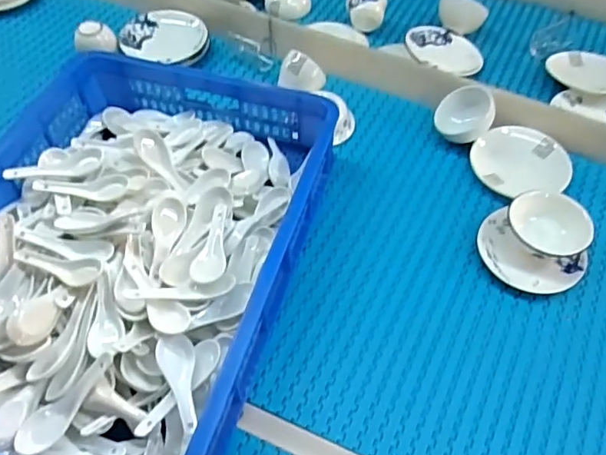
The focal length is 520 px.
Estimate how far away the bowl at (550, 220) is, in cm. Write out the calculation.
Edge pixels: (509, 224), (593, 224)
Physical size ≈ 11.7 cm
Size in the image = 593 − 509 = 84 px
Distance from the camera = focal length × physical size / size in the image = 520 × 11.7 / 84 = 72.4 cm
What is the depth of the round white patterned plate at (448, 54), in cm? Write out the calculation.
Edge pixels: (405, 35), (483, 65)
Physical size ≈ 15.3 cm
Size in the image = √((483 − 405)² + (65 − 35)²) = 84 px
Distance from the camera = focal length × physical size / size in the image = 520 × 15.3 / 84 = 94.7 cm
